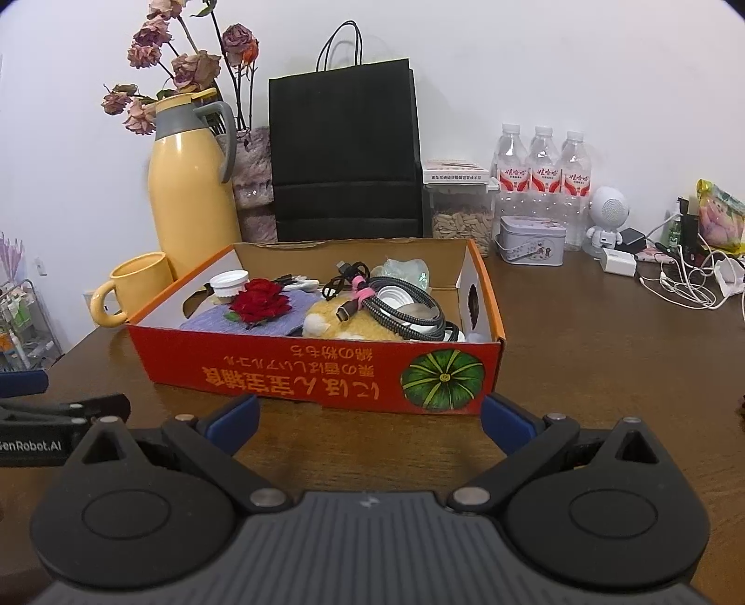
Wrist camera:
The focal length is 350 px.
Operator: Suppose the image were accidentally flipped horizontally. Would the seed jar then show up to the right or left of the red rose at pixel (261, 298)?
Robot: left
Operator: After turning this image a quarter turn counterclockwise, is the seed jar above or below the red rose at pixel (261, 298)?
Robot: above
